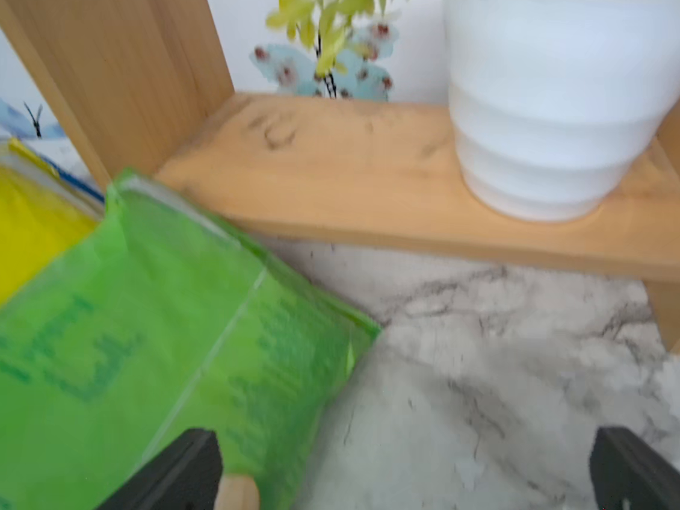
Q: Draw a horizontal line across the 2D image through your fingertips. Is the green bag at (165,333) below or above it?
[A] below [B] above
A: B
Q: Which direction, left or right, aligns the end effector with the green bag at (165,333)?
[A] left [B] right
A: A
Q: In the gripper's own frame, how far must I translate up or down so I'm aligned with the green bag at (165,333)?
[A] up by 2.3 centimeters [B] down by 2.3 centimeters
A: B
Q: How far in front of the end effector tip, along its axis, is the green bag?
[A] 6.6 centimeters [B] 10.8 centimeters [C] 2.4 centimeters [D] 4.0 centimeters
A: A
